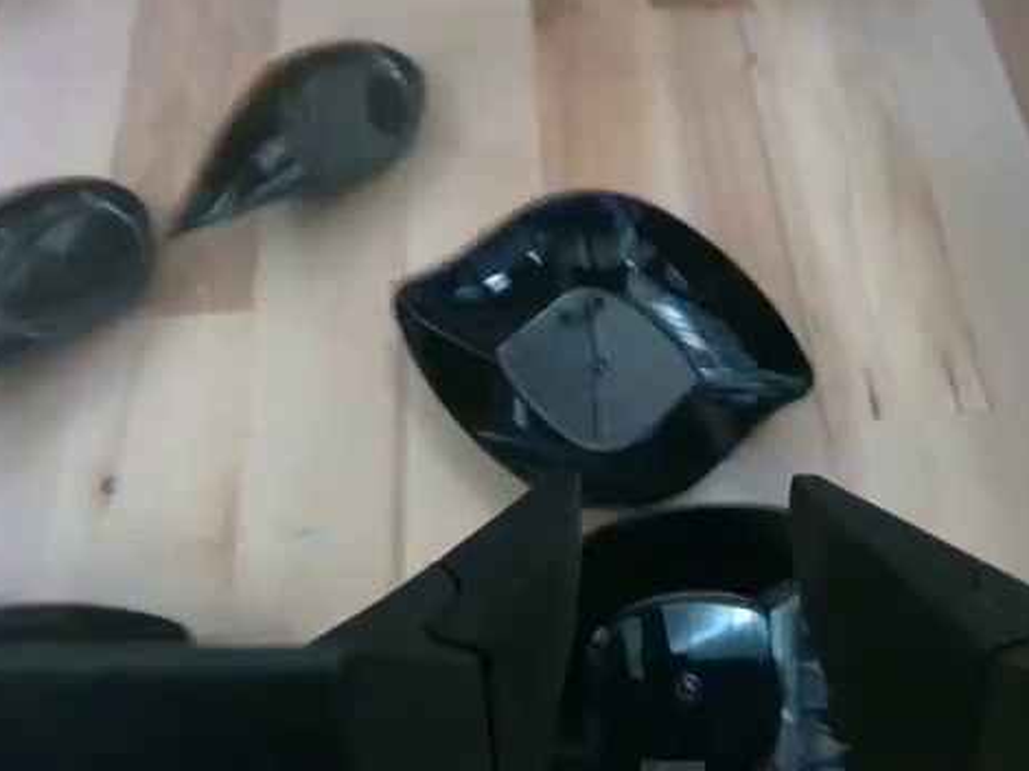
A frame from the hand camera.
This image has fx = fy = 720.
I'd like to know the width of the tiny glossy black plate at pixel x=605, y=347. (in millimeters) 85
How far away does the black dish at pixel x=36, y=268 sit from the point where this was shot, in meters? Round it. 0.20
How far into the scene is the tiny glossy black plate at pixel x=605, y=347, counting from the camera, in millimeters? 189
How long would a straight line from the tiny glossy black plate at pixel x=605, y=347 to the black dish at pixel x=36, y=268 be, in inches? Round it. 6
